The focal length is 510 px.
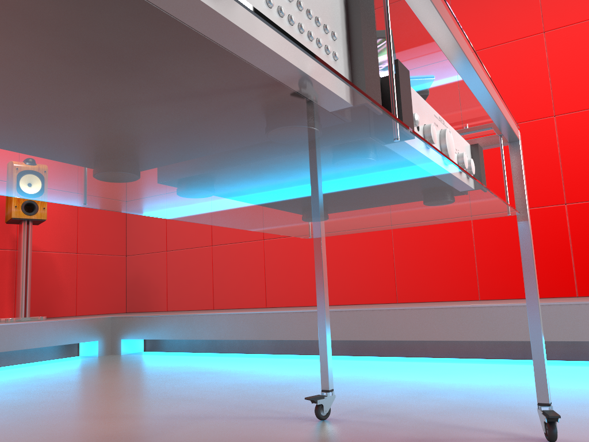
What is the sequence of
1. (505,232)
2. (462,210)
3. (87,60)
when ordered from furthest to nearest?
(505,232) > (462,210) > (87,60)

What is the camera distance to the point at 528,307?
3.66ft

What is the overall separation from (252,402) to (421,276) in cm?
180

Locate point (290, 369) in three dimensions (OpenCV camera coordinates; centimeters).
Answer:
(-2, 67, 229)

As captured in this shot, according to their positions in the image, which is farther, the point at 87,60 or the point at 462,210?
the point at 462,210

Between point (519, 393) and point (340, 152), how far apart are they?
1.32 meters

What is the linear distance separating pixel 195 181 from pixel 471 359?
206cm

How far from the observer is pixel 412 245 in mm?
3198

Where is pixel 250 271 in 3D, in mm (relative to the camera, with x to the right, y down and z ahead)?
(-330, 382, 3830)

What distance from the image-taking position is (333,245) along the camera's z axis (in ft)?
11.4

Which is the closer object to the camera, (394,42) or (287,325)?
(394,42)

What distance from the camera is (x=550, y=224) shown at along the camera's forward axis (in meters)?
2.80

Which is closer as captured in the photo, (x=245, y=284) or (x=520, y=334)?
(x=520, y=334)

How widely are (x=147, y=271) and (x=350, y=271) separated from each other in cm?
193

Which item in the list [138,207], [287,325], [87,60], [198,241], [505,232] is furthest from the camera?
[198,241]

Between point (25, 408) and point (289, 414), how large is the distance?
92 cm

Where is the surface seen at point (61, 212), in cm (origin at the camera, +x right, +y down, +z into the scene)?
(-185, -7, 407)

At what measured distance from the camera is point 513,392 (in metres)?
1.58

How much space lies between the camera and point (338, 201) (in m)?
0.84

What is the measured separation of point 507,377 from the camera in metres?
1.83

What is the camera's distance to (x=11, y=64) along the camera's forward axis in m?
0.32

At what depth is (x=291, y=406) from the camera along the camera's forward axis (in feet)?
4.99

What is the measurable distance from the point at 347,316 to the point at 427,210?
1605 mm
